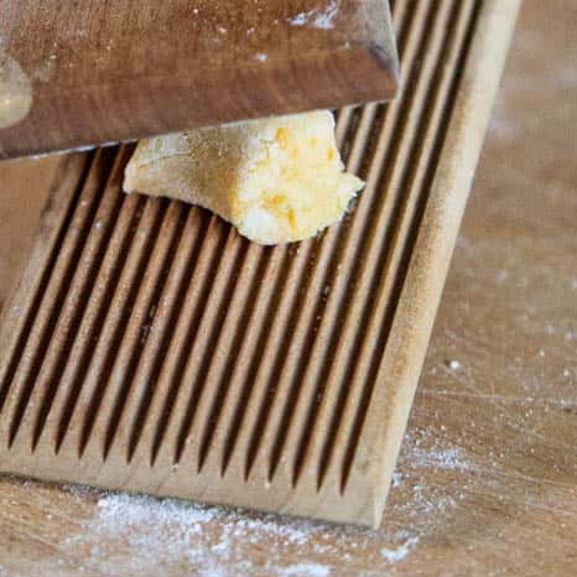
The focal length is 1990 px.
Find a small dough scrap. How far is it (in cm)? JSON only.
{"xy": [251, 175], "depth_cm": 28.7}
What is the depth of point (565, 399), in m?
0.298
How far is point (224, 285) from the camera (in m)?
0.288
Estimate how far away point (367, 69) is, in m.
0.269
